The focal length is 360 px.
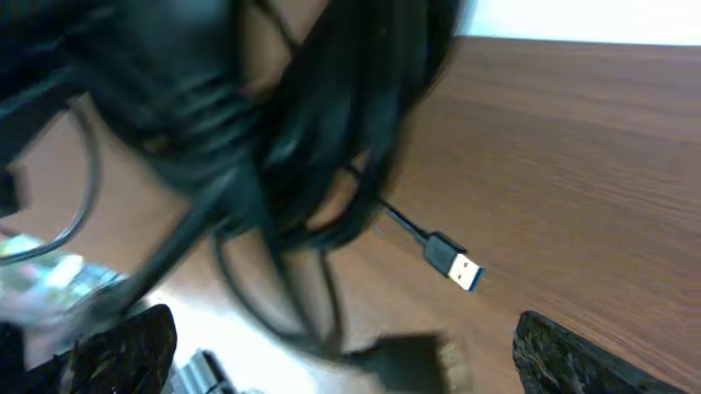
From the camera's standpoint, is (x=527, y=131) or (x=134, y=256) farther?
(x=134, y=256)

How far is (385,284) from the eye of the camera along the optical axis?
493mm

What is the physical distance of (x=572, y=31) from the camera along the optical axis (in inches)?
21.68

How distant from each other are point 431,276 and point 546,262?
5.36 inches

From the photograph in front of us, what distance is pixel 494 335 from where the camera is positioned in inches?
15.44

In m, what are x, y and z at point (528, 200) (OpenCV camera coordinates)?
(0.233, 0.006, 0.456)

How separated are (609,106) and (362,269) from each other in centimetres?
40.3

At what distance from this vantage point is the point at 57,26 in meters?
0.10

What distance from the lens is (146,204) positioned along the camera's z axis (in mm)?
807

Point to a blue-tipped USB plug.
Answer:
(455, 263)

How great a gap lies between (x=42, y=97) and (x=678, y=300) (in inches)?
18.85

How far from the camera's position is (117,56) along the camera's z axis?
10.5 centimetres

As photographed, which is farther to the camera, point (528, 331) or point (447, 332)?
point (447, 332)

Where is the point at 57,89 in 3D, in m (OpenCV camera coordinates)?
(-0.084, -0.031, 0.102)

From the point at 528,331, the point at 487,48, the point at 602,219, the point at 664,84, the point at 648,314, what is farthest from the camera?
the point at 487,48

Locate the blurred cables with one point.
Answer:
(307, 142)

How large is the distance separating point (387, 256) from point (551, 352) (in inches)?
17.34

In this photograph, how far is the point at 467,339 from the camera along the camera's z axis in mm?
404

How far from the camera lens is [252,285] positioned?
0.61m
